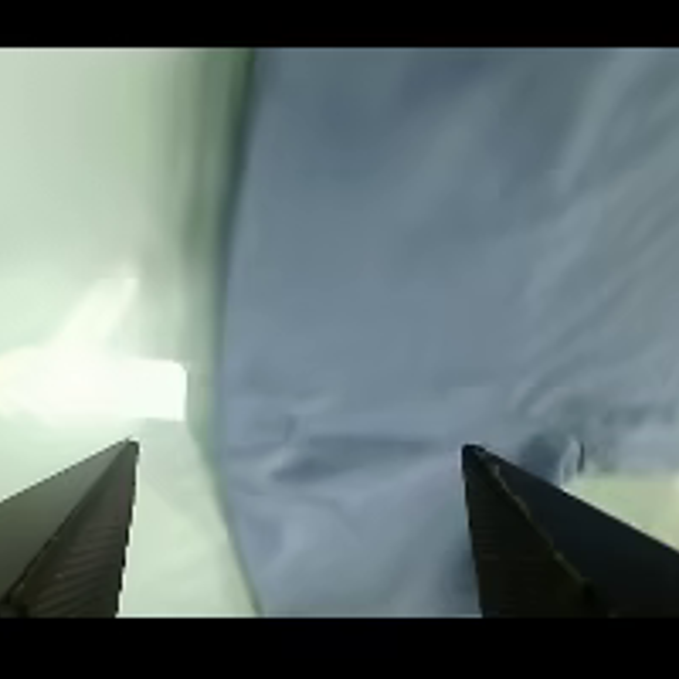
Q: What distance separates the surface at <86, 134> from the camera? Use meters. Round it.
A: It's 0.17 meters away.
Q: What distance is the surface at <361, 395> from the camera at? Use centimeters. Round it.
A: The depth is 27 centimeters.
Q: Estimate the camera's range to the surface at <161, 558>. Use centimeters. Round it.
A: Close to 26 centimeters.
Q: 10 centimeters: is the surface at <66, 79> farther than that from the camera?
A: yes
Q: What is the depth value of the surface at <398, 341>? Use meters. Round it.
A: Depth: 0.27 meters.
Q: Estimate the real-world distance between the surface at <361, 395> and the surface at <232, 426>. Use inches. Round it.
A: It comes to 2 inches.
